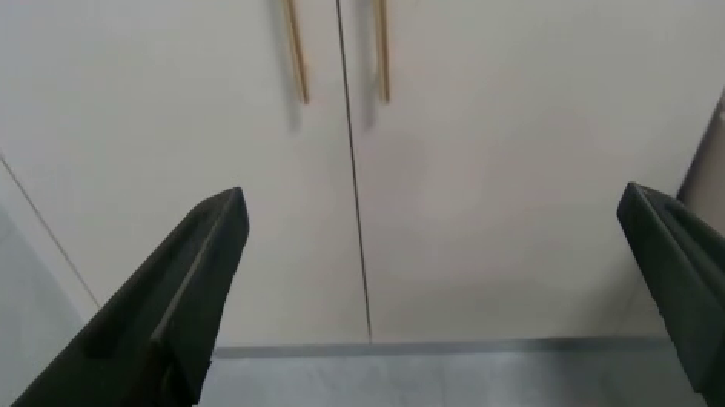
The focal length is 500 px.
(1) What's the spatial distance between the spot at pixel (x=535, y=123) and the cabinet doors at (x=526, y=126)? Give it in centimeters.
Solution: 0.9 cm.
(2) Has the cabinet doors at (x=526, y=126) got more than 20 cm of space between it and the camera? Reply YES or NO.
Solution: YES.
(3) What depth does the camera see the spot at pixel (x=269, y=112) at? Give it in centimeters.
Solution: 48.4 cm.
